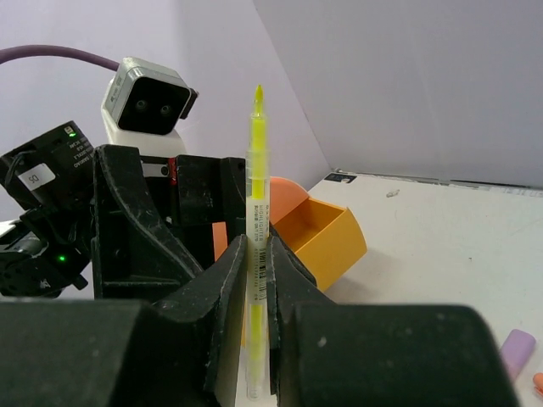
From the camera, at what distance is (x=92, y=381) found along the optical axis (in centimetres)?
3.0

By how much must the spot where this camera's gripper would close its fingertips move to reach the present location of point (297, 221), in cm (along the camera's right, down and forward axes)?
(5.0, 0.6, 41.9)

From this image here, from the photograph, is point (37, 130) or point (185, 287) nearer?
point (185, 287)

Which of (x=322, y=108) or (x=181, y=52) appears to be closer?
(x=181, y=52)

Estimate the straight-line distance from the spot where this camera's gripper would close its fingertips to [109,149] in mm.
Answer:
102

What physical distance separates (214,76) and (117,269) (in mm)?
728

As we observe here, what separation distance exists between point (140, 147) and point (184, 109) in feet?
0.137

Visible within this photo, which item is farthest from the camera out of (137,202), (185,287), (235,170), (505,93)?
(505,93)

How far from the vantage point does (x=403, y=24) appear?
587mm

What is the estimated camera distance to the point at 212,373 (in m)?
0.067

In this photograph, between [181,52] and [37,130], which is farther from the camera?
[181,52]

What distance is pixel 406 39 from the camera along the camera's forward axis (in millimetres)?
598

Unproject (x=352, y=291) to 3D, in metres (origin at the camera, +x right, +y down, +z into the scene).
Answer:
(0.138, 0.142, 0.569)

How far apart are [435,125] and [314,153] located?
390 mm

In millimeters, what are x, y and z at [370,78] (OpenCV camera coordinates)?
(212, -280, 712)

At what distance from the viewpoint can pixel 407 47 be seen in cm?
60.8

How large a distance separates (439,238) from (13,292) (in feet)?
1.935

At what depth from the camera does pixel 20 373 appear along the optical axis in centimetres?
3.0

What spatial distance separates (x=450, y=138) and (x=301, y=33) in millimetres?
413

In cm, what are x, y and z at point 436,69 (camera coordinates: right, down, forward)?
(29.7, -25.0, 59.3)

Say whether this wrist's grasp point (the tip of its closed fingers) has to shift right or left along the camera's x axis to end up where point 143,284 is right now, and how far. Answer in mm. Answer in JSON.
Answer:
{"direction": "left", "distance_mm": 62}

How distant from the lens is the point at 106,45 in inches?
27.25

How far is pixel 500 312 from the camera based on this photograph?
42.0 cm

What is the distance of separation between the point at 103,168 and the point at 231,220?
0.097 metres

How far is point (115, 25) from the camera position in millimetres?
694

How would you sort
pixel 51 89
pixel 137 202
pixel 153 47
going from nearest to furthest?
pixel 137 202
pixel 51 89
pixel 153 47

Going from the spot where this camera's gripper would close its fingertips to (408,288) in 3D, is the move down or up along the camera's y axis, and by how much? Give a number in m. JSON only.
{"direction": "down", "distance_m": 0.109}
